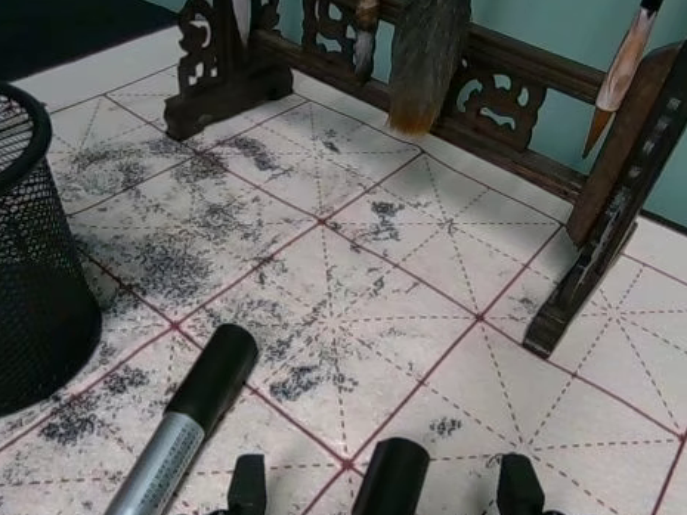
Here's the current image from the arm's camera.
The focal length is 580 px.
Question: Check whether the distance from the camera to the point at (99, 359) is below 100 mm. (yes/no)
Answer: No.

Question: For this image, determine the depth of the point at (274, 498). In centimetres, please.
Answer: Approximately 20.0 cm.

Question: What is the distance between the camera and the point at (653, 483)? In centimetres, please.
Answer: Approximately 21.2 cm.

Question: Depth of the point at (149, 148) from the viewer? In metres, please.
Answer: Approximately 0.352 m.

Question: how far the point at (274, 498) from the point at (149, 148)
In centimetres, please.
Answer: Approximately 23.1 cm.

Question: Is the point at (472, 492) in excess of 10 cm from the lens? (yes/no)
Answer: Yes.

